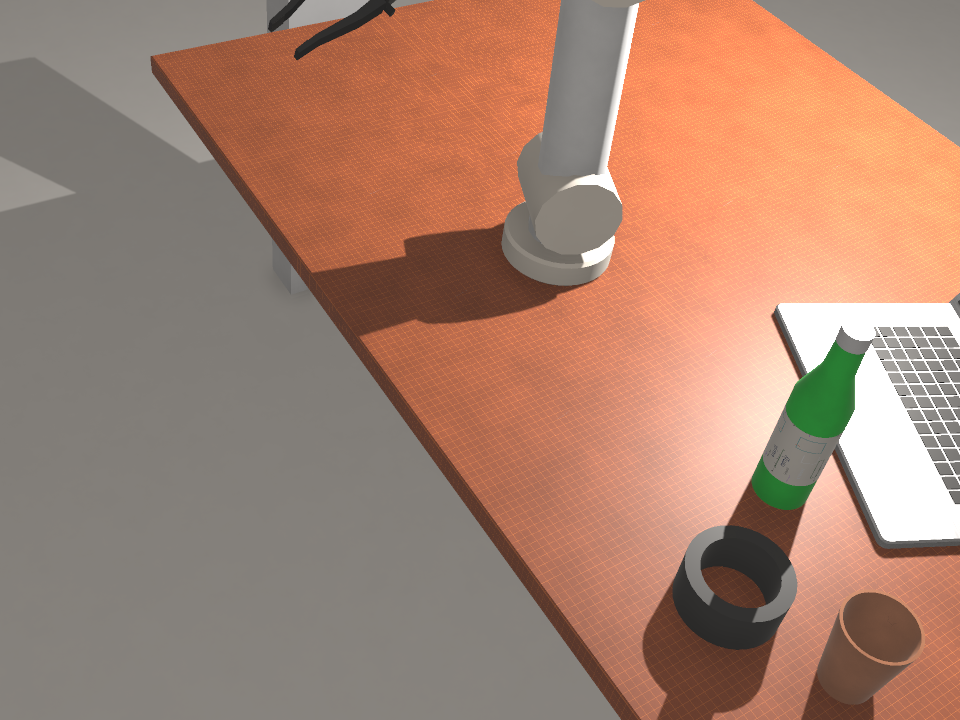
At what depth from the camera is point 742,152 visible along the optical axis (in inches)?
62.61

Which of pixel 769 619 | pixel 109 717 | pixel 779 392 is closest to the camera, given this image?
pixel 769 619

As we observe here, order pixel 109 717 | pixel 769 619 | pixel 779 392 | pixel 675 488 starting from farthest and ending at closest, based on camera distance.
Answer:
pixel 109 717, pixel 779 392, pixel 675 488, pixel 769 619

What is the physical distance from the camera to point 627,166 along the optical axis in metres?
1.533

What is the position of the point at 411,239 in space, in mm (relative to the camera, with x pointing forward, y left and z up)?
(1370, 85, 149)

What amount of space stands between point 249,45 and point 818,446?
3.395ft

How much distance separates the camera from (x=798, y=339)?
1.306 metres

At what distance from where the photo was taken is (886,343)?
131.9cm

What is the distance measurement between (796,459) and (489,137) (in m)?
0.682

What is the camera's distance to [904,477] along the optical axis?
1173mm

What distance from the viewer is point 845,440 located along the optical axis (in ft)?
3.938

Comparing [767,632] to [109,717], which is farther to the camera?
[109,717]

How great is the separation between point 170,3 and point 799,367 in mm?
2686

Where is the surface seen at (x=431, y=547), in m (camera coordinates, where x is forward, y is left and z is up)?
(2.094, 0.092, -0.355)

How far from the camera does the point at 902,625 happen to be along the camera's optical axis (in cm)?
96.8

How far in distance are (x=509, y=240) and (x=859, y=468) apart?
1.573 feet

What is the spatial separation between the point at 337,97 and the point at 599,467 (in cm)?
71.8

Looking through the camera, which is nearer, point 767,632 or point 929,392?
point 767,632

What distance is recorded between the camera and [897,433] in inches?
47.90

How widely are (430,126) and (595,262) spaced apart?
365 millimetres

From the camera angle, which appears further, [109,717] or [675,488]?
[109,717]

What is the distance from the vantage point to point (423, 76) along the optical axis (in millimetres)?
1633

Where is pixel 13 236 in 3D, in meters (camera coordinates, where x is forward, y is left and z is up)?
(2.559, 1.078, 0.285)
